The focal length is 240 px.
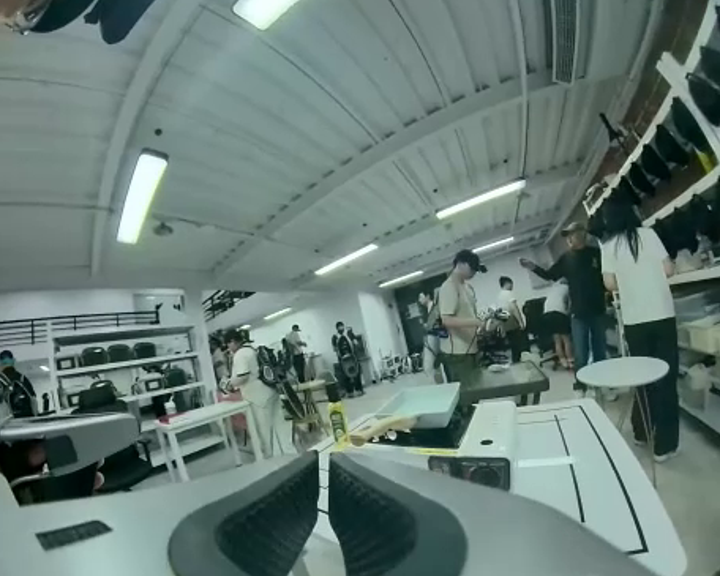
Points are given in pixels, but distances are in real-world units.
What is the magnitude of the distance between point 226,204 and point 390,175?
2064 millimetres

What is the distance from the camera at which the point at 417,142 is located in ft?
7.395

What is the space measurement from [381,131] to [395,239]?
8.106 feet

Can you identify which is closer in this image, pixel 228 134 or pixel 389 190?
pixel 228 134

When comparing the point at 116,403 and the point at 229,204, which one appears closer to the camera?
the point at 116,403

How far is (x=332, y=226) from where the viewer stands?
3.904 metres

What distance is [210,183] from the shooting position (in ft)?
7.208

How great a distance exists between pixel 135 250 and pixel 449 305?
3978mm

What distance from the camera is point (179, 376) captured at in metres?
2.598

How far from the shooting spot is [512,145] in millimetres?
2806

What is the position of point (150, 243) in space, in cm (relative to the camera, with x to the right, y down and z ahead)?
(-283.3, -74.6, 259.2)

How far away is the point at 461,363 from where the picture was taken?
196.6 cm

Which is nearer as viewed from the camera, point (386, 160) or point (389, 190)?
point (386, 160)

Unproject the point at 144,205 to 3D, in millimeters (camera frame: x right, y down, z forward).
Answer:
(-1819, -814, 1581)

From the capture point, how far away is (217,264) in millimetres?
3822

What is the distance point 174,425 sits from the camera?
1.372m

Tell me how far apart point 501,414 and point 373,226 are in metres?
4.044

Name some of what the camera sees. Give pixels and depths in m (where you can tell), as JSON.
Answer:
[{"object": "stove", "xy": [485, 445], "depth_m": 0.369}, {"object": "frying pan", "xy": [420, 404]}]
